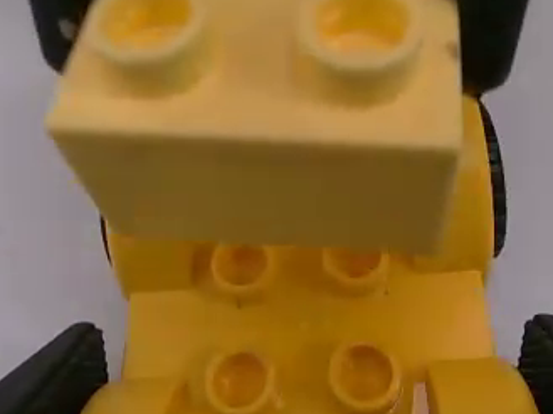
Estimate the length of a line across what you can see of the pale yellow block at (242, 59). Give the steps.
Actual size ≈ 3.0 cm
Opposite edges: (69, 59), (456, 59)
Size in the image = 456 - 69 = 387 px
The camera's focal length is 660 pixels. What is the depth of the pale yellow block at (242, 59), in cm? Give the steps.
Distance from the camera = focal length × actual size / size in the image = 660 × 3.0 / 387 = 5.1 cm
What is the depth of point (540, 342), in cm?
8.2
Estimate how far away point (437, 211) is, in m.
0.05
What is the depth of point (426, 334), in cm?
8.3
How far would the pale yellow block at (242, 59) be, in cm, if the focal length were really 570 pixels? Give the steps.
Distance from the camera = focal length × actual size / size in the image = 570 × 3.0 / 387 = 4.4 cm
